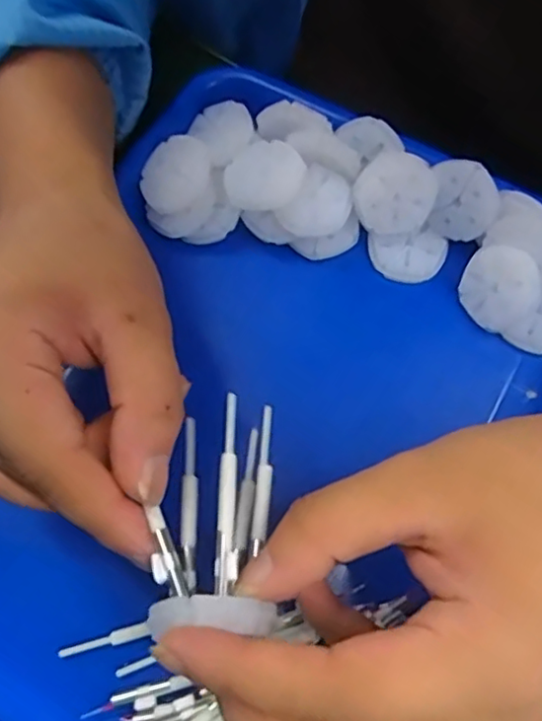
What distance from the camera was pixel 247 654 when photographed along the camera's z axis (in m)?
0.161

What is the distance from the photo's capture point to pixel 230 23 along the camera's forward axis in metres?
0.349

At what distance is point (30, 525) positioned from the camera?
28.0cm

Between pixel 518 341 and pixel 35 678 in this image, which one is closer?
pixel 35 678

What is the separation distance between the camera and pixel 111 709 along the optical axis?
0.245m

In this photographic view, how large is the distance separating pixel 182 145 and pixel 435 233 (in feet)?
0.435

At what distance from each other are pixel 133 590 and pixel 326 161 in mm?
215

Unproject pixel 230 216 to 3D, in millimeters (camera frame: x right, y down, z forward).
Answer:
(-20, -71, 309)

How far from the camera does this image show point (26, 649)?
0.257m

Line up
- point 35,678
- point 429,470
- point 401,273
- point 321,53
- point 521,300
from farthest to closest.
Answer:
point 321,53
point 401,273
point 521,300
point 35,678
point 429,470

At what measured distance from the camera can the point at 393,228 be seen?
306mm

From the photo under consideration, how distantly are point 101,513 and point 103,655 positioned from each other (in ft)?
0.320

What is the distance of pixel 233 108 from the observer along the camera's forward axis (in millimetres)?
322

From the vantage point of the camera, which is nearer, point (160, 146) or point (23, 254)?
point (23, 254)

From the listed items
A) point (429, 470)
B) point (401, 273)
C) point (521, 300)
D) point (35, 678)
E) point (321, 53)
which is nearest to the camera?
point (429, 470)

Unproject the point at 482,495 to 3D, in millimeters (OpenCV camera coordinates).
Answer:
(62, 40, 186)

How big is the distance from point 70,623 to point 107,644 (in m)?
0.020

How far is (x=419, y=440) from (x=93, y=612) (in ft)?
0.565

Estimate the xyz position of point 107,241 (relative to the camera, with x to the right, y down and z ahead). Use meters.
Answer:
(-0.057, -0.041, 0.218)

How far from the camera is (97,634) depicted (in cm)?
25.7

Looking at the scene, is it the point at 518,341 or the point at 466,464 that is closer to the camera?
the point at 466,464

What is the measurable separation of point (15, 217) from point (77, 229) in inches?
1.08

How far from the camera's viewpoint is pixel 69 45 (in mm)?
271
